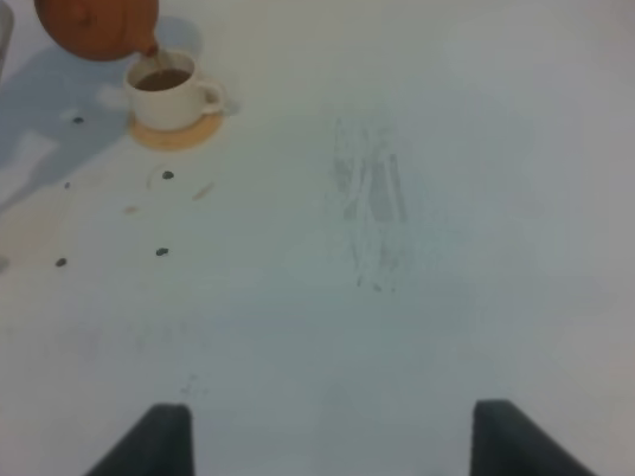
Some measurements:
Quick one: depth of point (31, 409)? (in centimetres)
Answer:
roughly 40.2cm
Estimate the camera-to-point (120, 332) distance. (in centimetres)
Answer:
roughly 43.3cm
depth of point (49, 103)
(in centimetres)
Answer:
roughly 58.4cm
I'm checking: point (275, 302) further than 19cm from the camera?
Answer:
yes
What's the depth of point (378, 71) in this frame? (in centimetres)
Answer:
roughly 58.7cm
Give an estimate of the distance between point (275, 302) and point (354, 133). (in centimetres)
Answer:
roughly 16.3cm
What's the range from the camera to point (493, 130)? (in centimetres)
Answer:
roughly 53.2cm
